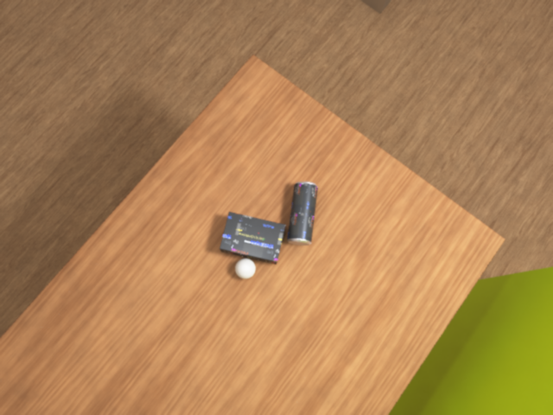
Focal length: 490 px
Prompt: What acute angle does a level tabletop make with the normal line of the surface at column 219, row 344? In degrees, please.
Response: 90 deg

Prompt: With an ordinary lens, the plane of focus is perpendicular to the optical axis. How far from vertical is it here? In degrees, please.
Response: 77 deg

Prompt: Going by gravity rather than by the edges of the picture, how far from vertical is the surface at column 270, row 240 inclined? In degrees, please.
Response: 90 deg

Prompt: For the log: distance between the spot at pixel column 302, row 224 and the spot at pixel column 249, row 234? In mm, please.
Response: 116 millimeters

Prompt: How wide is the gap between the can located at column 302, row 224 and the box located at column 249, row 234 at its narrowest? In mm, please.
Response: 8 millimeters

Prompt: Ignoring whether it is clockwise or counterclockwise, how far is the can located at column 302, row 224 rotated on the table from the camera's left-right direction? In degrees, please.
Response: 82 deg

